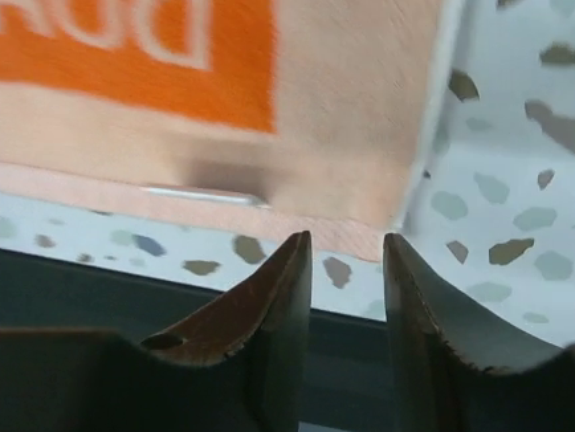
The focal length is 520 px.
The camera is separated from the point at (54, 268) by 28.5 cm.
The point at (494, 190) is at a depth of 18.1 cm.
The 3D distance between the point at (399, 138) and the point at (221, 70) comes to 6.3 cm.
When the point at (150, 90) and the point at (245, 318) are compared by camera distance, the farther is the point at (150, 90).
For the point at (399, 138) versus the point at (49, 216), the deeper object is the point at (49, 216).
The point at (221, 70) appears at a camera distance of 16.6 cm.
